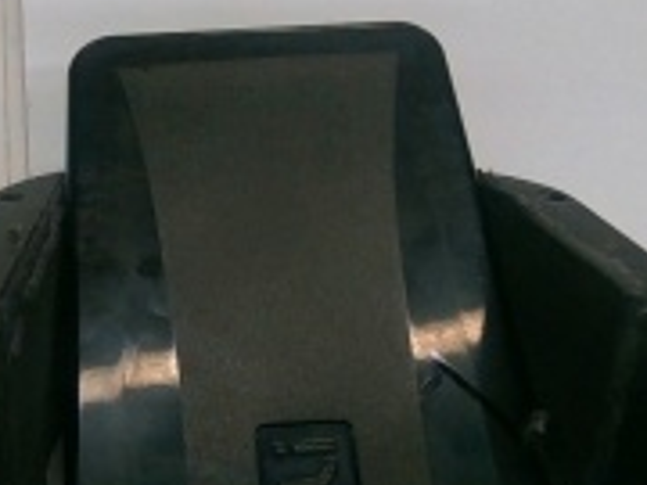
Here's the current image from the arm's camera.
(1) Is the gap between the camera and the eraser near column 264, row 314 smaller than 180 mm?
Solution: yes
(2) Quick one: depth of the spot at pixel column 177, row 267?
Solution: 84 mm
(3) For the log: distance between the spot at pixel column 177, row 267 and the eraser near column 264, row 314?
Solution: 11 mm
(4) Depth reading at the spot at pixel column 400, row 210?
Solution: 92 mm
(5) Estimate the distance from the camera to the spot at pixel column 372, row 199.
Solution: 92 mm
(6) Where along the depth axis is the spot at pixel column 131, row 181, counting from the camera?
Solution: 88 mm
(7) What's the distance from my viewpoint to the spot at pixel column 530, row 325?
Solution: 87 mm
(8) What's the range from the camera to the spot at pixel column 332, row 80?
Solution: 98 mm
